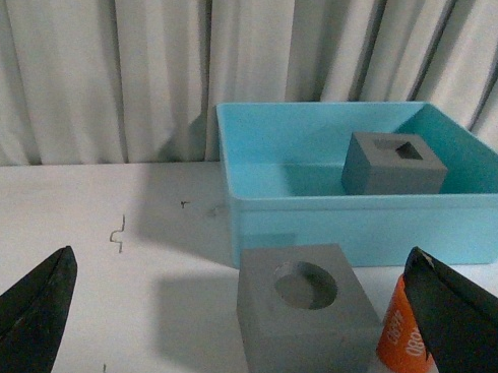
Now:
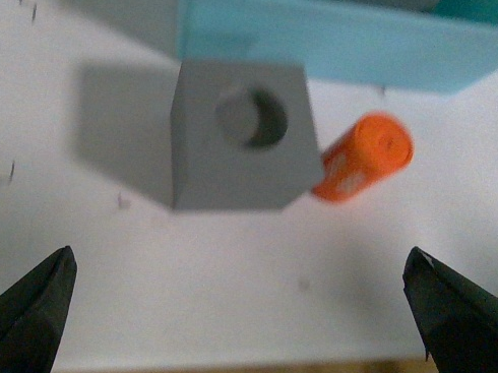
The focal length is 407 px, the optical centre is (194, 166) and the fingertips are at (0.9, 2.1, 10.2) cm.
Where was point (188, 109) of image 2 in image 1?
[251, 283]
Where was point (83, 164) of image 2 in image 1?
[166, 360]
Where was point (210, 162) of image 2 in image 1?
[279, 322]
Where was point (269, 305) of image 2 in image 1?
out of view
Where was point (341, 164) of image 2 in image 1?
[400, 325]
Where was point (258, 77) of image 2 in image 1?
[303, 254]
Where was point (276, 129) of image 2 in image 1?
[329, 293]
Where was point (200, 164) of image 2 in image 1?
[270, 325]
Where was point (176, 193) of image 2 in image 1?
out of view
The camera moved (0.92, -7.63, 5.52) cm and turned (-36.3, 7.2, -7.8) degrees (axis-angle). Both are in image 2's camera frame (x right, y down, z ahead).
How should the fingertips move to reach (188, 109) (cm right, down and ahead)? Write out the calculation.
Match in image 1: (251, 283)
Lens distortion: small
Without the rotation = (251, 283) rotated by (36.3, -7.2, 7.8) degrees = (200, 20)
Disparity in y = 20 − 109 = -89 px
Pixels from centre = 20 − 166 = -146 px
Depth = (focal length × move down − pixels from centre × move ahead) / disparity = (407 × (-7.63) − (-146) × 5.52) / (-89) = (-3105.41 − (-805.92)) / (-89) = -2299.49 / (-89) = 25.8 cm
Right of the camera = (x − centre x) × depth / focal length = (188 − 194) × 25.8 / 407 = -0.4 cm
Down from the camera = (y − centre y) × depth / focal length = (109 − 166) × 25.8 / 407 = -3.6 cm
Offset = (right, down, depth) − fingertips = (-0.4, -3.6, 25.8) − (0.9, 2.1, 10.2) = (-1.3, -5.7, 15.6) cm
Would closing now pinch that exact spot? no
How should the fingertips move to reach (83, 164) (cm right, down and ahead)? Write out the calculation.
Match in image 1: (166, 360)
Lens distortion: small
Without the rotation = (166, 360) rotated by (36.3, -7.2, 7.8) degrees = (109, 81)
Disparity in y = 81 − 164 = -83 px
Pixels from centre = 81 − 166 = -85 px
Depth = (focal length × move down − pixels from centre × move ahead) / disparity = (407 × (-7.63) − (-85) × 5.52) / (-83) = (-3105.41 − (-469.2)) / (-83) = -2636.21 / (-83) = 31.8 cm
Right of the camera = (x − centre x) × depth / focal length = (83 − 194) × 31.8 / 407 = -8.7 cm
Down from the camera = (y − centre y) × depth / focal length = (164 − 166) × 31.8 / 407 = -0.2 cm
Offset = (right, down, depth) − fingertips = (-8.7, -0.2, 31.8) − (0.9, 2.1, 10.2) = (-9.6, -2.3, 21.6) cm
Would closing now pinch that exact spot? no
